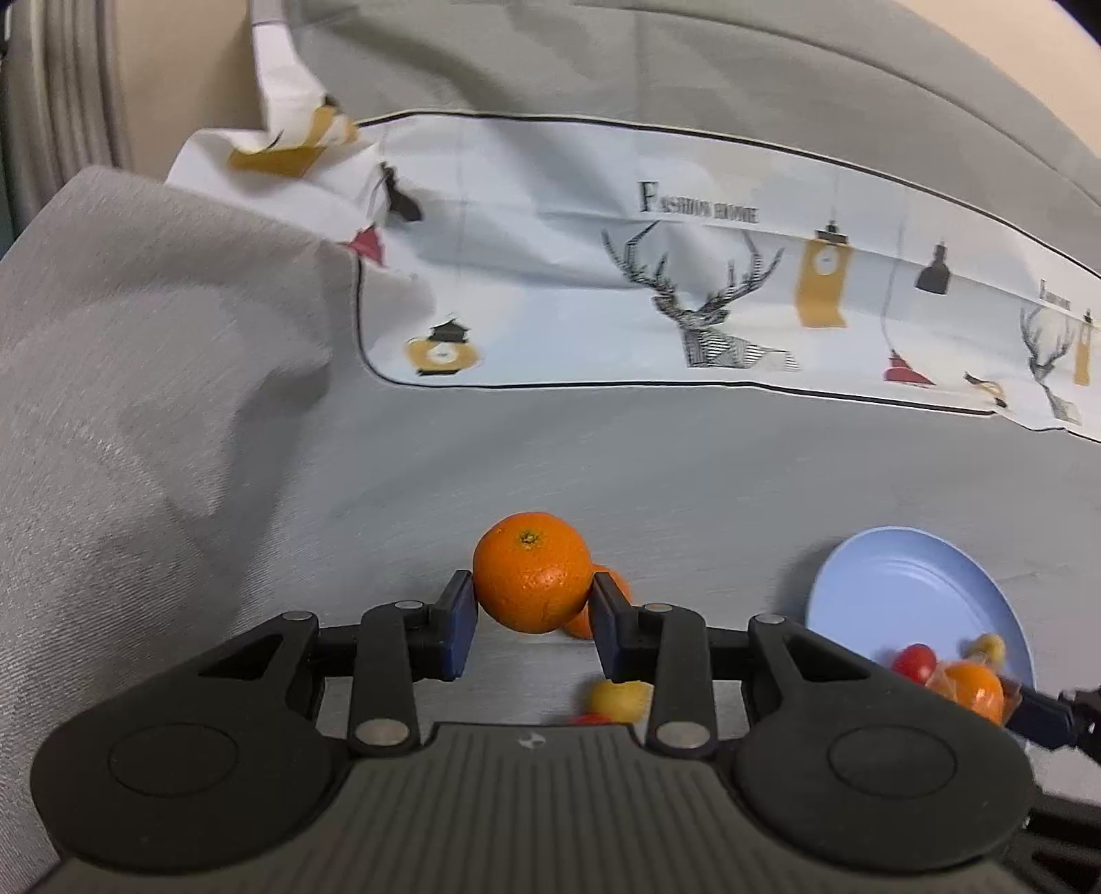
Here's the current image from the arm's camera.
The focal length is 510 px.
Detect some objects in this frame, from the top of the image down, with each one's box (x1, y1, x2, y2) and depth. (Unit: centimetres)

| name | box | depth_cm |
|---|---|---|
| blue plate | [806, 527, 1035, 686] | 26.7 |
| red tomato | [891, 644, 937, 685] | 21.0 |
| small yellow fruit | [588, 680, 653, 723] | 20.9 |

